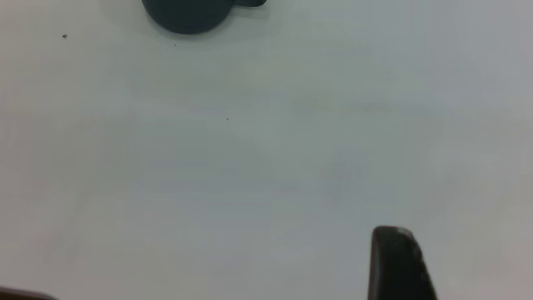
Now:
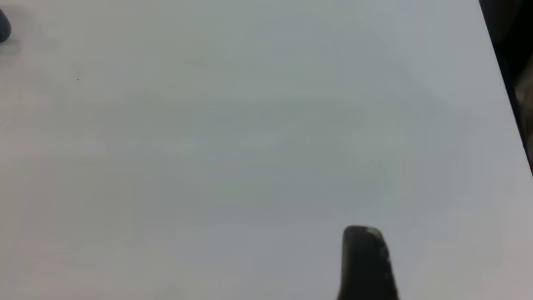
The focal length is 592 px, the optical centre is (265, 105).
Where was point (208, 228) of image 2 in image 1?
[281, 204]
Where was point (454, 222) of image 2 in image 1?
[531, 243]
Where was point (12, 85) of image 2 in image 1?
[114, 38]
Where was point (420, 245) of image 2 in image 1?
[492, 260]
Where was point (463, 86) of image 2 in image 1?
out of view
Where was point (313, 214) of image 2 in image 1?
[387, 210]
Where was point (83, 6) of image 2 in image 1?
out of view
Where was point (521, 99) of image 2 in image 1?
out of view
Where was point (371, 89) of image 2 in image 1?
[463, 95]
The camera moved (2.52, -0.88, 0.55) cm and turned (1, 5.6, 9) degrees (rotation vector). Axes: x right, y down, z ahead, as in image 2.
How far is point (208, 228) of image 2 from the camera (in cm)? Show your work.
In image 1: (281, 204)
Lens distortion: small
With the camera's turn undone = (281, 204) rotated by (-1, -5.6, -9) degrees = (239, 216)
Parallax in x = 239 - 208 = 31 px
Pixels from centre = 239 - 265 = -26 px
Depth = (focal length * move right - pixels from centre * move ahead) / parallax = (592 * 2.52 - (-26) * 0.55) / 31 = (1491.84 - (-14.3)) / 31 = 1506.14 / 31 = 48.6 cm
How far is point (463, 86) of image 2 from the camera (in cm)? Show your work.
In image 1: out of view, so can't triangulate
Depth: about 56.8 cm
